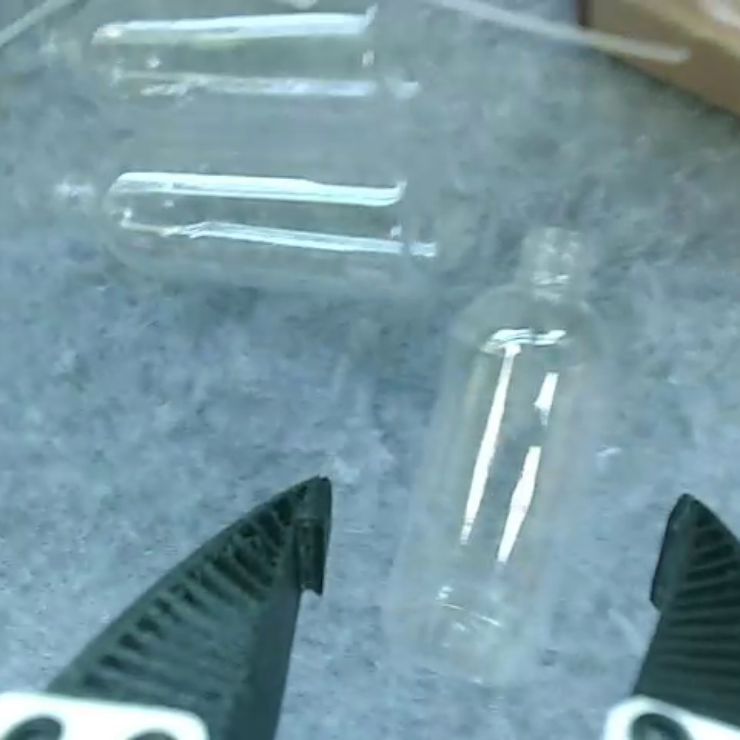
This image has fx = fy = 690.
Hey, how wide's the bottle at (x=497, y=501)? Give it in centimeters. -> 5
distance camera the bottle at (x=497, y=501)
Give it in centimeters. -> 20
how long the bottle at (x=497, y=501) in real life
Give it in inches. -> 5
